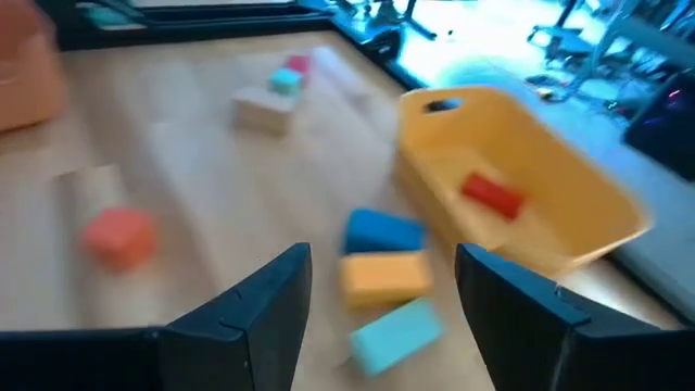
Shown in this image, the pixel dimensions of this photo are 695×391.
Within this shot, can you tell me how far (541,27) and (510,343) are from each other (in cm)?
409.7

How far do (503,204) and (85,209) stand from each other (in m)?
0.37

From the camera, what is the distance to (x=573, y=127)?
2410 mm

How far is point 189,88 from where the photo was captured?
415 mm

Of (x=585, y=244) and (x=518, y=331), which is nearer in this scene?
(x=518, y=331)

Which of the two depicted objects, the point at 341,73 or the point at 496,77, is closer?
the point at 341,73

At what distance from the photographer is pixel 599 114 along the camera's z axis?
262.0 centimetres

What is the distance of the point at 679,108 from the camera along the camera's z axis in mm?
2110

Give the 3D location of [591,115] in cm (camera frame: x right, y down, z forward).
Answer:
(174.2, -59.2, 257.6)

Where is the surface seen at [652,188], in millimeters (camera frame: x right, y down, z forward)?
(1769, -47, 2078)

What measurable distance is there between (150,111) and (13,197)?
144 millimetres

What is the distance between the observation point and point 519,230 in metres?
0.34

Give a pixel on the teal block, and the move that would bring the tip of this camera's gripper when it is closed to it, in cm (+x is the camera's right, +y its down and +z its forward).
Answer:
(395,332), offset (1.8, 7.4, 13.0)

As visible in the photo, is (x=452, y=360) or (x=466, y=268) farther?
(x=452, y=360)

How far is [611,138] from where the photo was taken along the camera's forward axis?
94.50 inches

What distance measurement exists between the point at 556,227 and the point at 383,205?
0.17 meters

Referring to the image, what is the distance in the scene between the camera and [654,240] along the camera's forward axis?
1758 mm

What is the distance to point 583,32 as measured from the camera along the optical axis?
3.44 meters

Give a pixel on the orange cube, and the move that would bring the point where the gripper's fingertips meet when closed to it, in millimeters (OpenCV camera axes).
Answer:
(119, 236), offset (-167, 8, 125)
